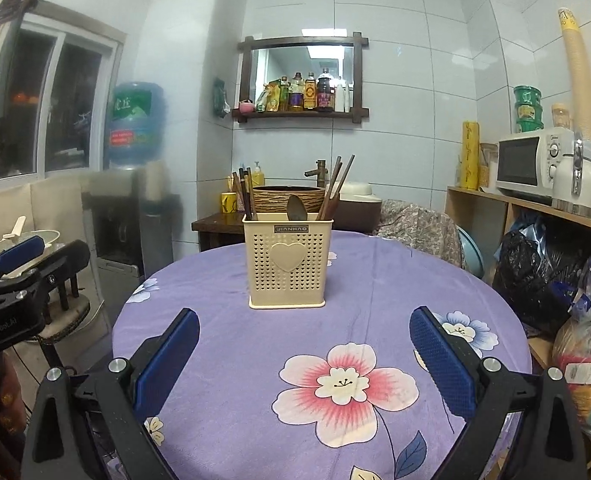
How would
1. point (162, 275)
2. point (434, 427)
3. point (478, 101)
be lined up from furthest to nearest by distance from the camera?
point (478, 101) → point (162, 275) → point (434, 427)

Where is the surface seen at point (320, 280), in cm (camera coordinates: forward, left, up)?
(43.9, -4.3, -6.9)

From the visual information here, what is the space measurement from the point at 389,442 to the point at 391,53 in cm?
168.5

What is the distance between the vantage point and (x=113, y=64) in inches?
35.43

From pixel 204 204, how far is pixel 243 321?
96.9cm

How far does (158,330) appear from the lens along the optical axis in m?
0.352

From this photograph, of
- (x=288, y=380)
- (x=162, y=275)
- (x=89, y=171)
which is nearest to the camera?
(x=288, y=380)

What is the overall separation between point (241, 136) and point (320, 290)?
4.216ft

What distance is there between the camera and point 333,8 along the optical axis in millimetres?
1147

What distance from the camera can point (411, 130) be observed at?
1285 mm

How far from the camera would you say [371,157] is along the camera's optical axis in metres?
1.367

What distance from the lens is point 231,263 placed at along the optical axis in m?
0.639

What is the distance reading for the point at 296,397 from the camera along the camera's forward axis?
253 millimetres

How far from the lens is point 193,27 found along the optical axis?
942mm

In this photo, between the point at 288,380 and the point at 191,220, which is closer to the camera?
the point at 288,380

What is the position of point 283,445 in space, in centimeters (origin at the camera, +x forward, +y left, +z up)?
(18.9, 1.3, -19.1)

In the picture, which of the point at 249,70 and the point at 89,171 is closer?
the point at 89,171

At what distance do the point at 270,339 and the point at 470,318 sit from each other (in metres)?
0.346

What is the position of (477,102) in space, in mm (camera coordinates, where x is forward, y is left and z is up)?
(1134, -1085, 823)

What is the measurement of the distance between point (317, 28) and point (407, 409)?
1759 millimetres

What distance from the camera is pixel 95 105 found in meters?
0.920

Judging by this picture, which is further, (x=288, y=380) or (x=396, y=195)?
(x=396, y=195)

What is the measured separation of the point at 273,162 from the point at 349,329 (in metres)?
1.248
